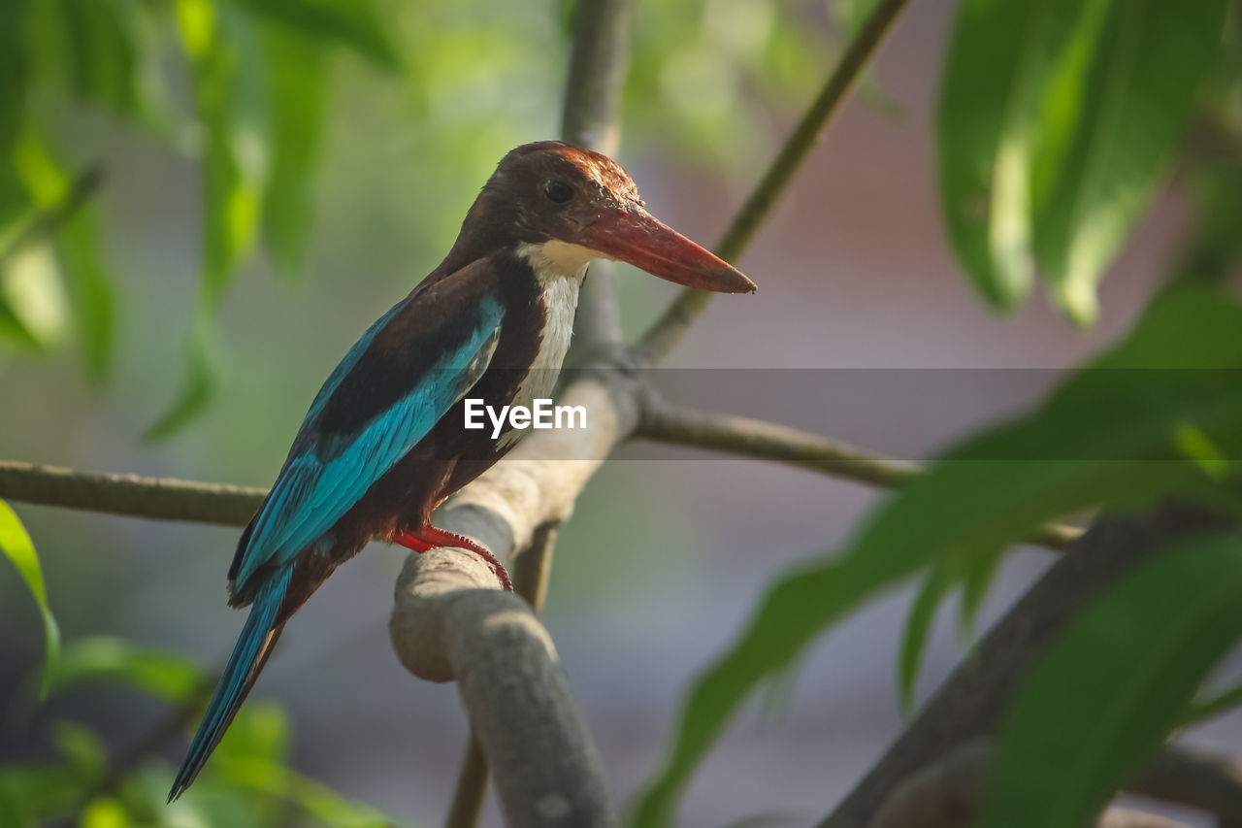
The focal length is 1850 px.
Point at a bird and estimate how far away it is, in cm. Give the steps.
Position in the image: (426, 389)
Endpoints: (168, 797), (620, 171)
Size in pixels = sqrt((620 - 168)**2 + (797 - 171)**2) = 772 px
Physical size ~ 23.0 cm
Distance from the camera = focal length * physical size / size in pixels = 1850 * 23.0 / 772 = 55.1 cm
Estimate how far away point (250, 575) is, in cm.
52.2
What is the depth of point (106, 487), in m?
0.59
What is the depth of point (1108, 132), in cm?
73.7
